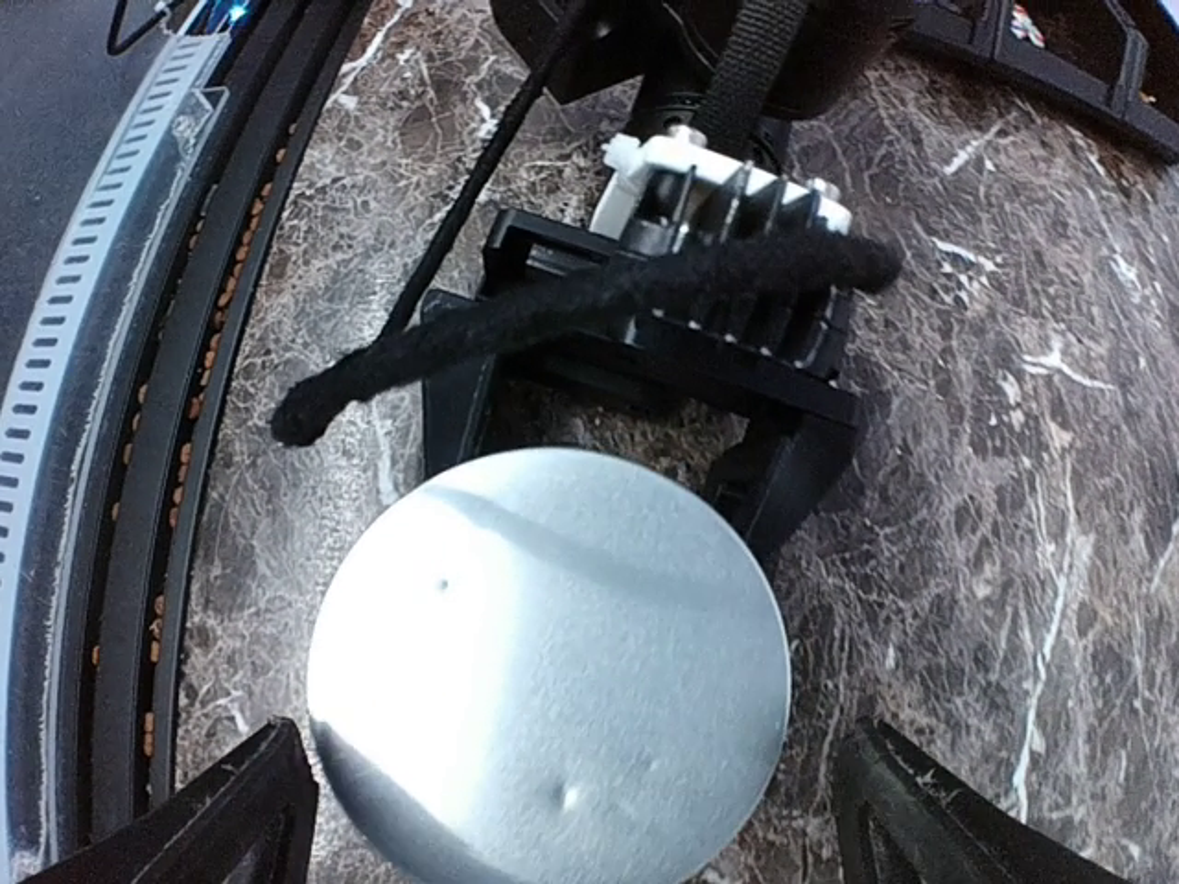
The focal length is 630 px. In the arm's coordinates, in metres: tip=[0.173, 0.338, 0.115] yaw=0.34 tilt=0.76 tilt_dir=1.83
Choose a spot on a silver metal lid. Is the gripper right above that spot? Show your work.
Silver metal lid: at (549, 667)
Spot straight below the gripper: (574, 762)
Error right in the picture ≈ -0.004 m
Error up in the picture ≈ 0.016 m
Picture right, in the arm's axes = (cos(yaw), sin(yaw)) = (cos(0.34), sin(0.34)) = (0.943, 0.333)
Picture up, in the arm's axes = (-sin(yaw), cos(yaw)) = (-0.333, 0.943)
Move = error right × picture right + error up × picture up = -0.004 × (0.943, 0.333) + 0.016 × (-0.333, 0.943) = (-0.009, 0.014) m
Target = tip + move = (0.173, 0.338) + (-0.009, 0.014) = (0.164, 0.352) m
Length of the move = √((-0.009)² + 0.014²) = 0.017 m
Lined up (within 0.02 m)? 0.017 < 0.02, so yes
